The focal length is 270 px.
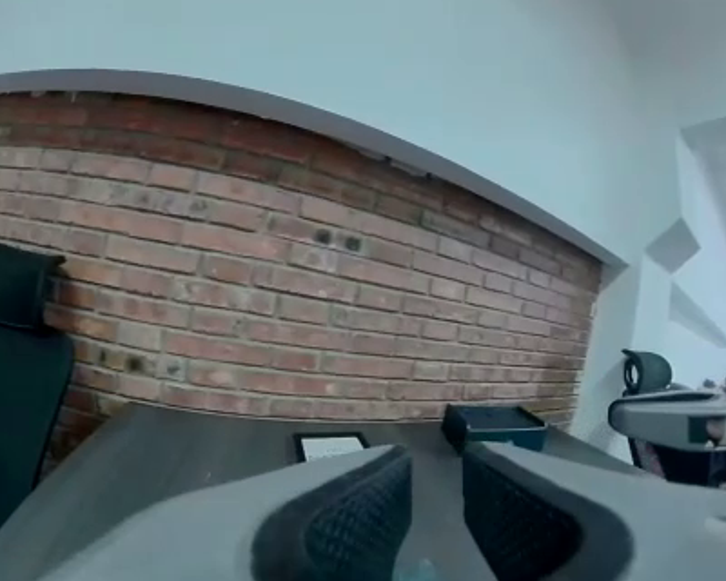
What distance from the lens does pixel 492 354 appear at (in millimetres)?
782

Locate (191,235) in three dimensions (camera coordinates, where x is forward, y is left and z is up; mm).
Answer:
(597, 385, 124)

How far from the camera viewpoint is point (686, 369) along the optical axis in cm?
129.6

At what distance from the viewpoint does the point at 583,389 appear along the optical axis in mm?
886

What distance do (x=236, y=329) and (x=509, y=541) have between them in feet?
2.132

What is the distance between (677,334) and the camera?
1203 millimetres

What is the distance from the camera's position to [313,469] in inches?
3.32

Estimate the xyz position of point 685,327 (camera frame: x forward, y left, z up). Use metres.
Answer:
(1.247, -2.593, -0.261)

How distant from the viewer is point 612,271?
87.7 centimetres

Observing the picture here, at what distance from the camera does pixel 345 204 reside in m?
0.673

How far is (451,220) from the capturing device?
2.420 feet

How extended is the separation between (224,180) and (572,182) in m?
0.958

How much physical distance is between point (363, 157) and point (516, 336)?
72.2cm

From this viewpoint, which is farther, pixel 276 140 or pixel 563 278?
pixel 563 278

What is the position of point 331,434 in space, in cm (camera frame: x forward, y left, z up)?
(57.9, 8.3, -31.8)

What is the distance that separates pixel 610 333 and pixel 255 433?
4.274 ft

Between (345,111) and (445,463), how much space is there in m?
0.766

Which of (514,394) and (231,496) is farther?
(514,394)

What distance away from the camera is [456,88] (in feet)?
1.868

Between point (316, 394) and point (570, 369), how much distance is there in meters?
0.993
